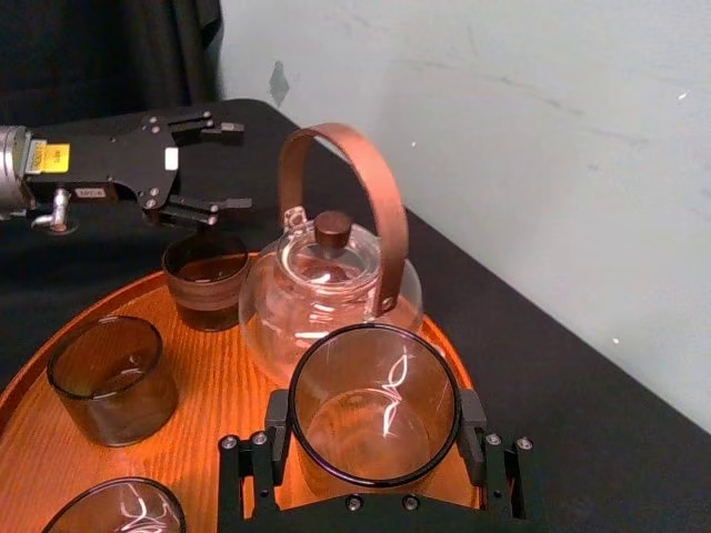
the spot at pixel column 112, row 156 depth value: 323 mm
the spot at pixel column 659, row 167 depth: 309 mm
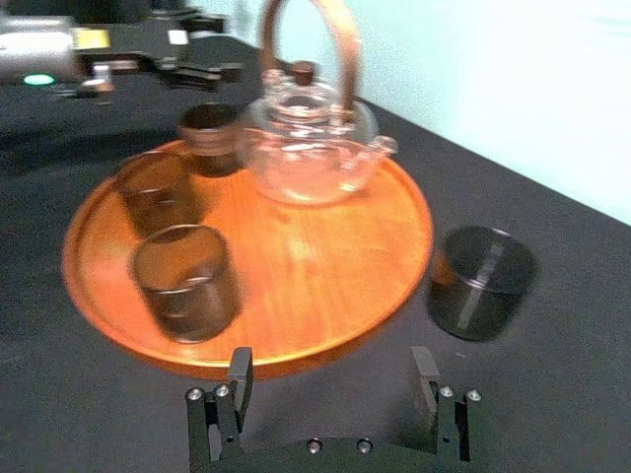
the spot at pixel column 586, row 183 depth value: 408 mm
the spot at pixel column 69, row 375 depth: 265 mm
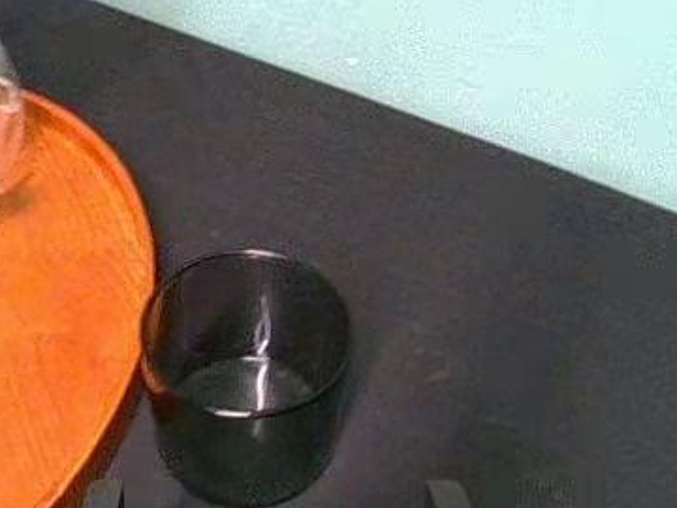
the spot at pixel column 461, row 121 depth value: 412 mm
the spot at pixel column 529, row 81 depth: 379 mm
